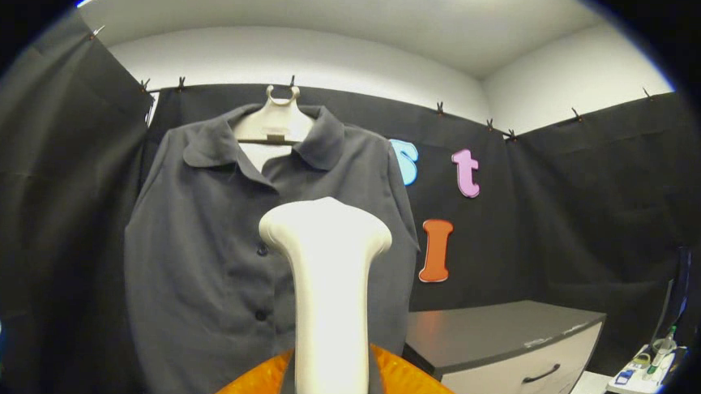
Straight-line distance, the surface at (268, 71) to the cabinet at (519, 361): 235.7cm.
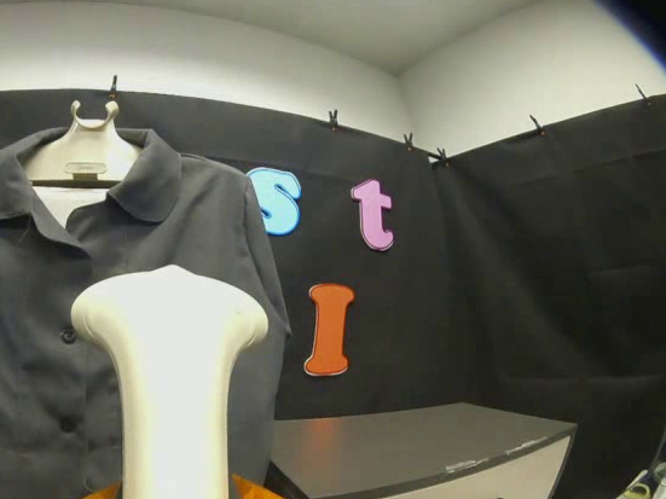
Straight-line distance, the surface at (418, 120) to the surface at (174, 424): 297.3cm.
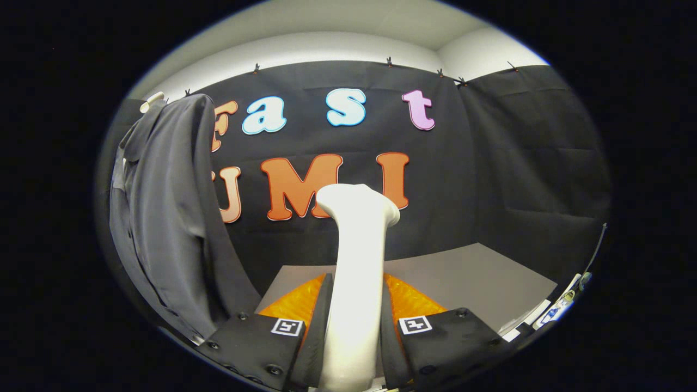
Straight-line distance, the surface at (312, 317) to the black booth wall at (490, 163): 120.0cm.
